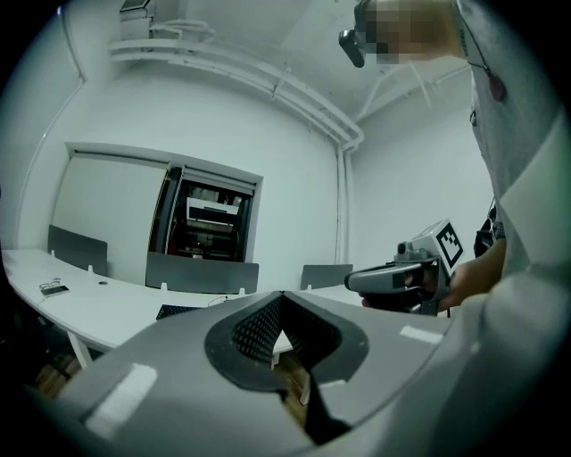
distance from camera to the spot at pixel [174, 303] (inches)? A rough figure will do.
23 inches
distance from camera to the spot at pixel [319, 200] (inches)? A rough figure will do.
64 inches
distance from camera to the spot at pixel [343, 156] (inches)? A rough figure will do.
76 inches
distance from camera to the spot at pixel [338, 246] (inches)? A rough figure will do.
66 inches
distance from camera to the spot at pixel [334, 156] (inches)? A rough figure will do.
76 inches
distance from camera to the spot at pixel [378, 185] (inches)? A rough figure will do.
63 inches
